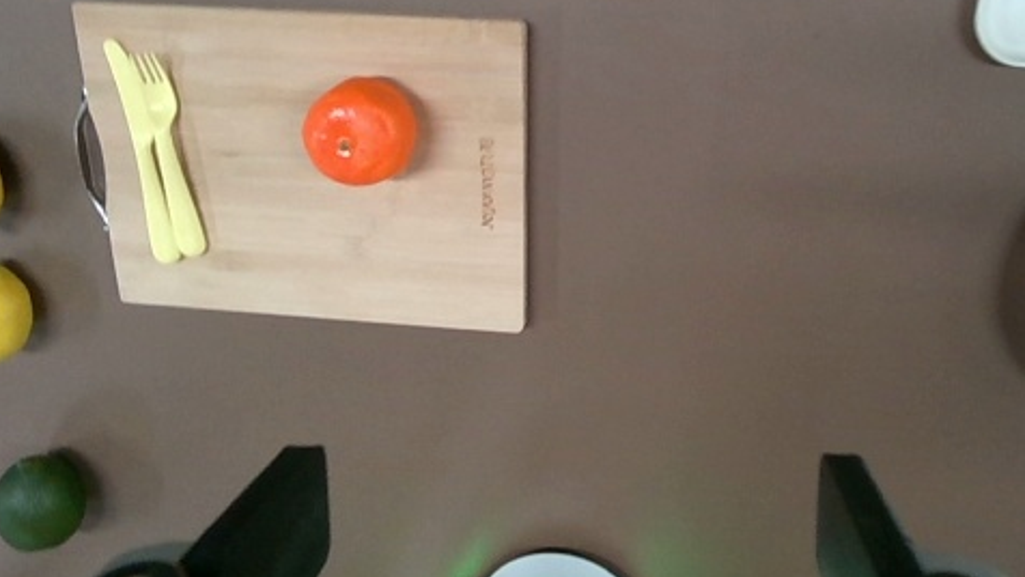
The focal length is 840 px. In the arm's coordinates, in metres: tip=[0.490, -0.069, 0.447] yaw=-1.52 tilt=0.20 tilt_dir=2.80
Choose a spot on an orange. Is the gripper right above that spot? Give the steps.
Orange: at (358, 125)
Spot straight below the gripper: (659, 101)
Offset right in the image ≈ -0.195 m
Offset up in the image ≈ -0.002 m
Image right, in the arm's axes = (cos(yaw), sin(yaw)) = (cos(-1.52), sin(-1.52)) = (0.051, -0.999)
Image up, in the arm's axes = (-sin(yaw), cos(yaw)) = (0.999, 0.051)
Move = offset right · image right + offset up · image up = -0.195 · (0.051, -0.999) + (-0.002) · (0.999, 0.051) = (-0.012, 0.195) m
New position = tip + move = (0.490, -0.069) + (-0.012, 0.195) = (0.478, 0.126) m
Distance to move = √((-0.012)² + 0.195²) = 0.195 m
Lined up (within 0.02 m)? 0.195 ≥ 0.02, so no
